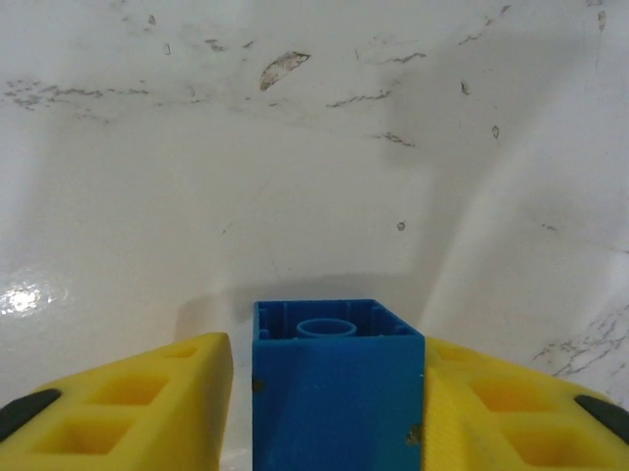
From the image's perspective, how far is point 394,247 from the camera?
0.102 meters

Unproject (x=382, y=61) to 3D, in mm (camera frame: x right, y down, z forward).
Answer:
(18, -45, 99)

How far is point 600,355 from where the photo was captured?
11.3 cm

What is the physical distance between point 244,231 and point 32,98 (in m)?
0.057

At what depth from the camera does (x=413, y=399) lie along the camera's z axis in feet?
0.237

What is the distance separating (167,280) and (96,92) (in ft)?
0.155

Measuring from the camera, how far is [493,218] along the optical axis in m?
0.105

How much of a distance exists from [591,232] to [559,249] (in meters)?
0.011

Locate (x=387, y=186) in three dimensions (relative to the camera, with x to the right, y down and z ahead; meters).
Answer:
(0.019, -0.012, 0.101)

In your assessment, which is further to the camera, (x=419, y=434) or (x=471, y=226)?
(x=471, y=226)

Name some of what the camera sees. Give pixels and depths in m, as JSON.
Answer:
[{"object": "blue lego", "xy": [337, 387], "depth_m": 0.070}]

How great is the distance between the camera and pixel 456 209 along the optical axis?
104 millimetres

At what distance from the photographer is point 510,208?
106 mm

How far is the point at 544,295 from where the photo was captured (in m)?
0.109

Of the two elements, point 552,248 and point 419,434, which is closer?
point 419,434

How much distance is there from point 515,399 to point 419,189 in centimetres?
5.4

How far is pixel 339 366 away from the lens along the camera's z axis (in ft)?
0.229
